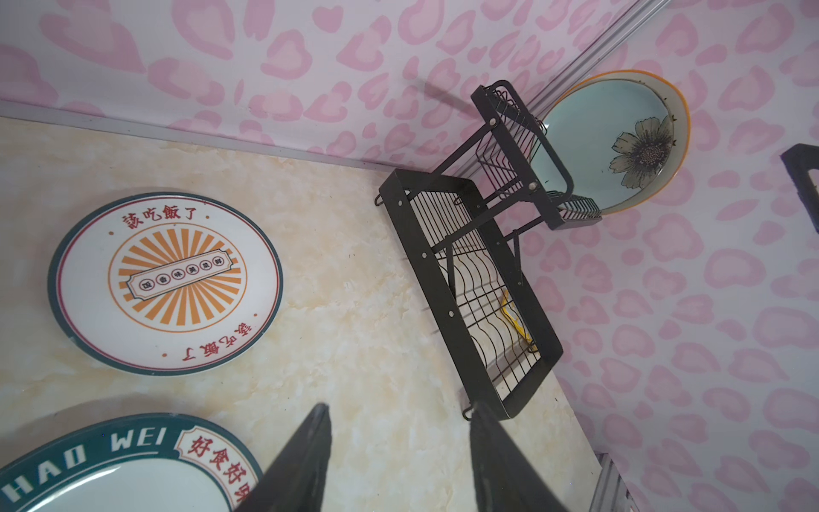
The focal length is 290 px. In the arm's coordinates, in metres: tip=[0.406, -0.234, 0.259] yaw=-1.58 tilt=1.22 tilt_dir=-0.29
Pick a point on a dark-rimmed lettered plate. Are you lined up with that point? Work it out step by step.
Dark-rimmed lettered plate: pixel (111, 469)
Spot straight below the gripper: (230, 467)
Offset right in the picture ≈ -0.076 m
Offset up in the picture ≈ -0.004 m
Picture right, in the arm's axes = (cos(yaw), sin(yaw)) = (cos(-1.58), sin(-1.58)) = (-0.009, -1.000)
Picture up, in the arm's axes = (-sin(yaw), cos(yaw)) = (1.000, -0.009)
Move = offset right · picture right + offset up · picture up = -0.076 · (-0.009, -1.000) + (-0.004) · (1.000, -0.009) = (-0.003, 0.076) m
Goal = tip + move = (0.406, -0.234) + (-0.003, 0.076) = (0.403, -0.158) m
Length of the move = √((-0.003)² + 0.076²) = 0.076 m
Lined up (within 0.02 m)? 0.076 ≥ 0.02, so no
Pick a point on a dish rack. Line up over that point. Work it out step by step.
Dish rack: pixel (439, 288)
Spot straight below the gripper: (230, 467)
Offset right in the picture ≈ 0.220 m
Offset up in the picture ≈ 0.217 m
Picture right, in the arm's axes = (cos(yaw), sin(yaw)) = (cos(-1.58), sin(-1.58)) = (-0.009, -1.000)
Picture up, in the arm's axes = (-sin(yaw), cos(yaw)) = (1.000, -0.009)
Move = offset right · picture right + offset up · picture up = 0.220 · (-0.009, -1.000) + 0.217 · (1.000, -0.009) = (0.215, -0.222) m
Goal = tip + move = (0.406, -0.234) + (0.215, -0.222) = (0.621, -0.456) m
Length of the move = √(0.215² + (-0.222)²) = 0.309 m
Lined up already (within 0.02 m)? 0.309 ≥ 0.02, so no
